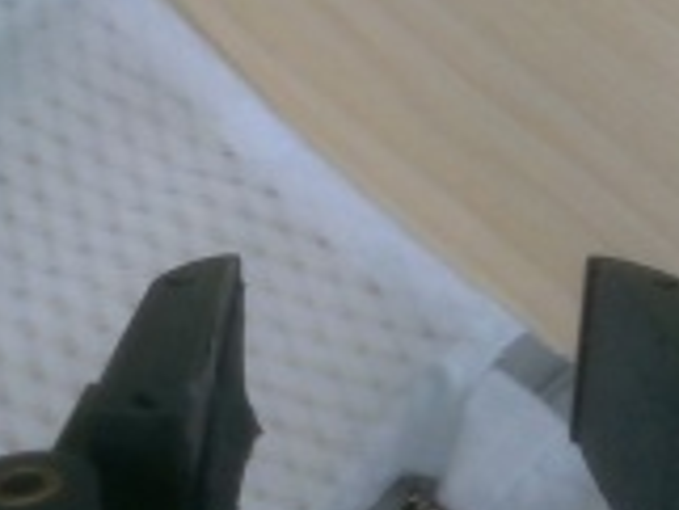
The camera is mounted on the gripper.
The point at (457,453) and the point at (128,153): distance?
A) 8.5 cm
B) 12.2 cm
A) 8.5 cm

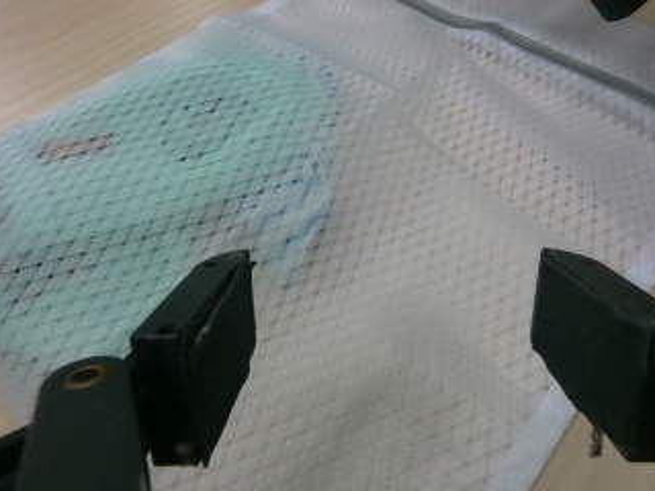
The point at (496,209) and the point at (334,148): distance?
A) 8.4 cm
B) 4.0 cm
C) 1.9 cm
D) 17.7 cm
A) 8.4 cm

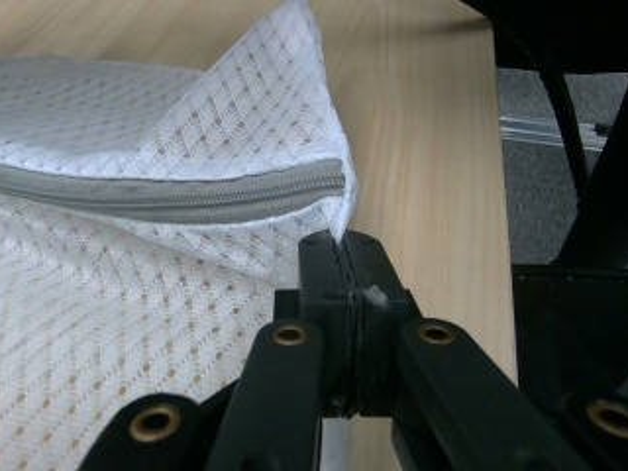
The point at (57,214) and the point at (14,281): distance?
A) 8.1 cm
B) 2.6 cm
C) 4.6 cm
B) 2.6 cm

